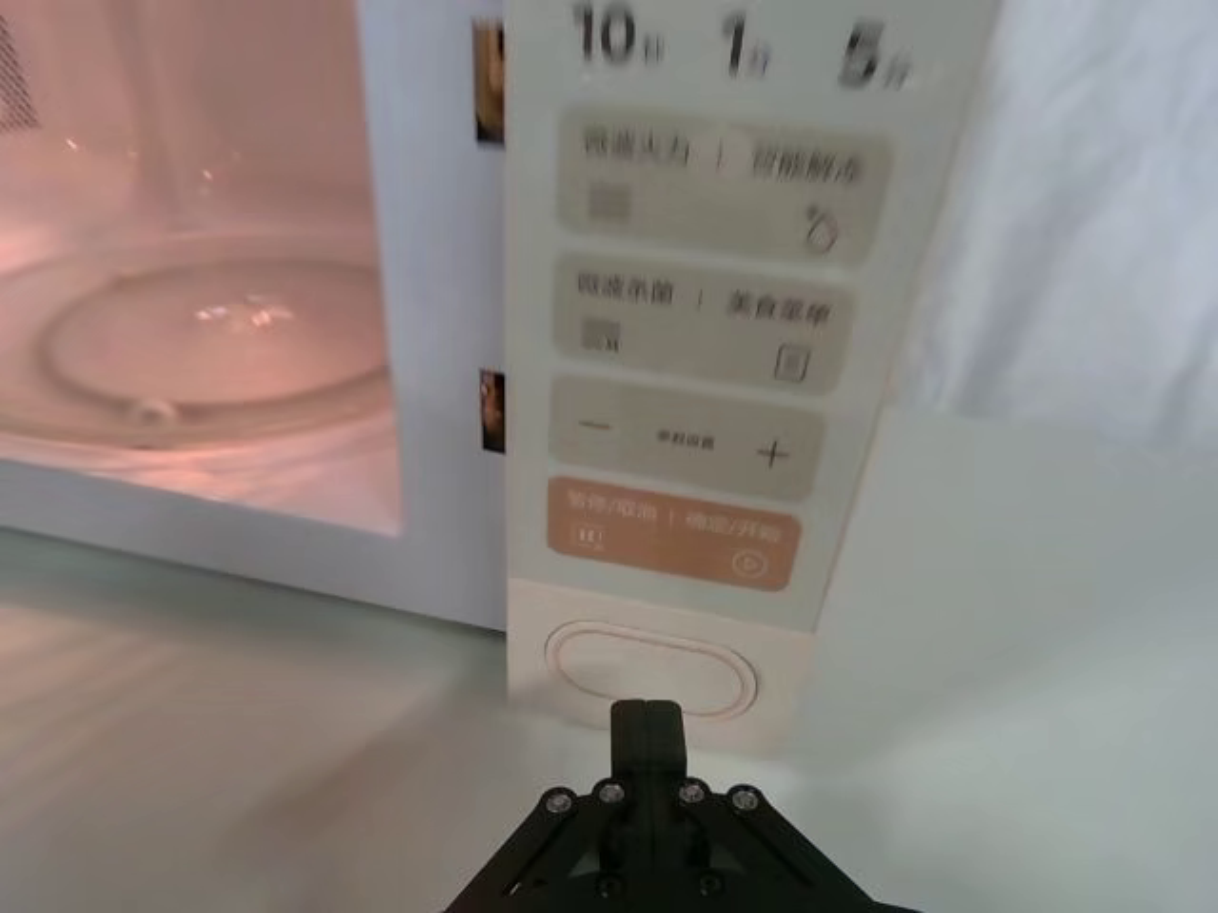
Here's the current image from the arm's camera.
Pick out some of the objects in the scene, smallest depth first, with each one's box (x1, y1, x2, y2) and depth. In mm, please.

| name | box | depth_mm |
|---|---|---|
| glass turntable plate | [0, 234, 392, 449] | 327 |
| white microwave oven | [0, 0, 506, 628] | 400 |
| white cloth | [898, 0, 1218, 447] | 466 |

